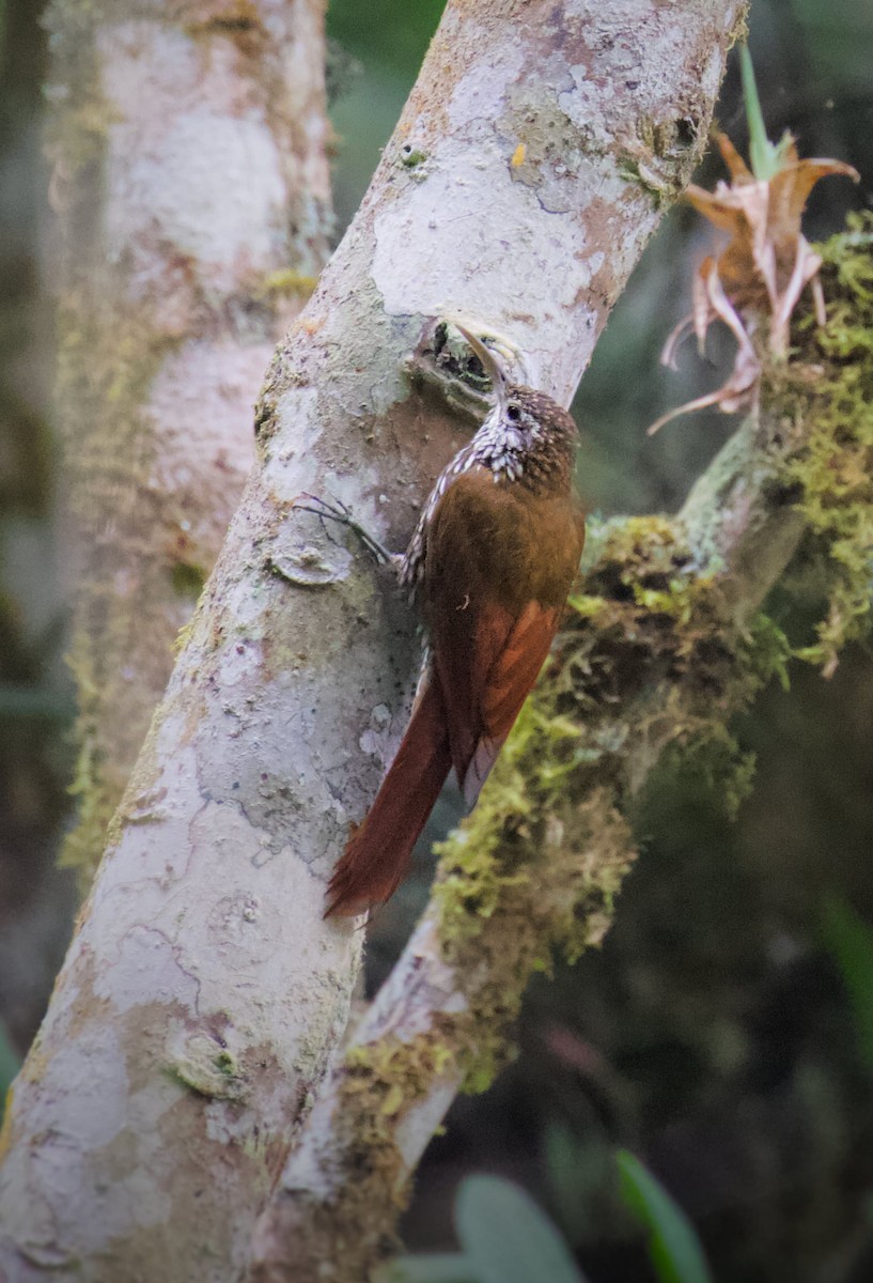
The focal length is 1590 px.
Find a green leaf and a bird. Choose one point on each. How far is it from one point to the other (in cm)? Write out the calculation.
Green leaf: pixel (757, 130), depth: about 62.2 cm
Bird: pixel (473, 615), depth: about 49.9 cm
Gap across the image: about 22.2 cm
Depth gap = 62.2 - 49.9 = 12.3 cm
Distance = sqrt(gap across the image^2 + depth gap^2) = sqrt(22.2^2 + 12.3^2) = 25.4 cm
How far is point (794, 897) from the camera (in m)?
0.691
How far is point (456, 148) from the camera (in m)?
0.480
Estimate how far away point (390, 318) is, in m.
0.466
